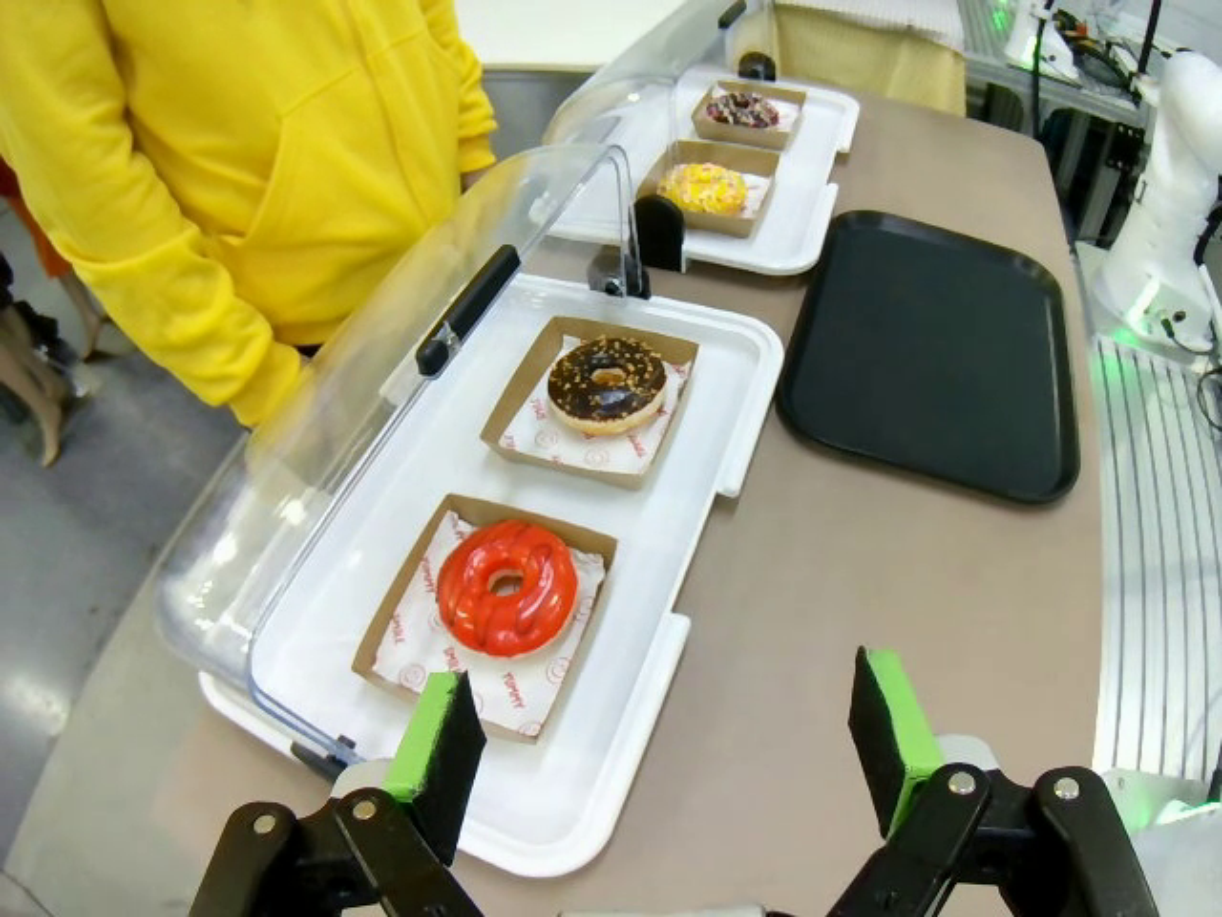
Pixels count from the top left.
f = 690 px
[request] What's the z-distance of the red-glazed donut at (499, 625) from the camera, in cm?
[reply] 41.3cm
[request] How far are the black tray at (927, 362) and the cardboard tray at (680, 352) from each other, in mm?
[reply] 221mm
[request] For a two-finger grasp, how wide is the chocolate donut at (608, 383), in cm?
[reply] 9.0cm
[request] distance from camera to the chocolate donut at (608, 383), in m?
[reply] 0.530m
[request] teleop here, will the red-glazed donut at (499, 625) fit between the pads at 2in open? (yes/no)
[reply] no
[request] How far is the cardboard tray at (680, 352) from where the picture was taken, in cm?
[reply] 55.7cm
